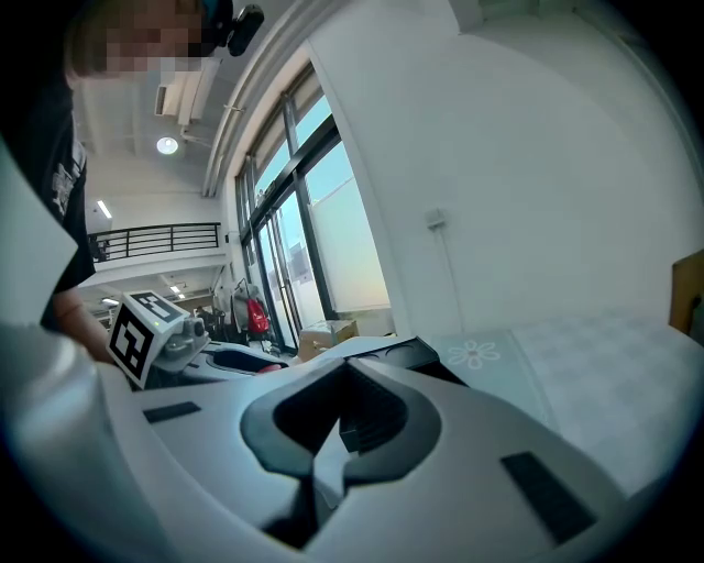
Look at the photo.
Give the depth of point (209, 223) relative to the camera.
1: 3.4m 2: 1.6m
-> 1
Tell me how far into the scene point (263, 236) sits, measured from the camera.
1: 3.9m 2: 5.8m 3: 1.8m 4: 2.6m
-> 4
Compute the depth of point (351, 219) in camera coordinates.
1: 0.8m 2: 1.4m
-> 2
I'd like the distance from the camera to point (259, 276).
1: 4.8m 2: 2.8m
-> 2
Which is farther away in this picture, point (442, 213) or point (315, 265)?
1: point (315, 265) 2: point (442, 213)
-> 1
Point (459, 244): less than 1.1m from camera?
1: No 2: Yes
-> 2
